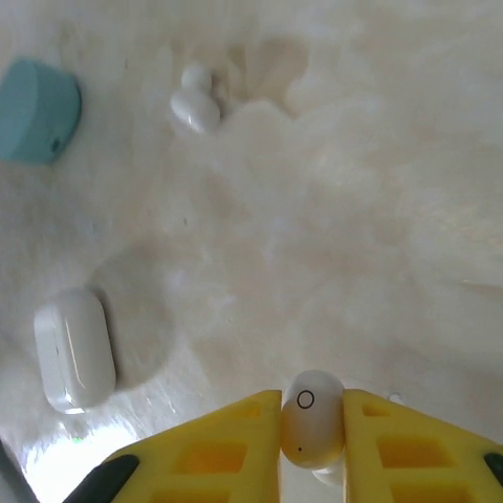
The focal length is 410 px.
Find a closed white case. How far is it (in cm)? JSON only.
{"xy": [74, 349], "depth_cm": 19.3}
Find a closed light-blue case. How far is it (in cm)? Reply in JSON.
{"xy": [34, 110], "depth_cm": 20.0}
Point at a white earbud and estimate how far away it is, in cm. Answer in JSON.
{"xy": [310, 424], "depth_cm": 8.7}
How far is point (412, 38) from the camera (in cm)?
12.6
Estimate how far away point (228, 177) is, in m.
0.17
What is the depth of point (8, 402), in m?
0.27
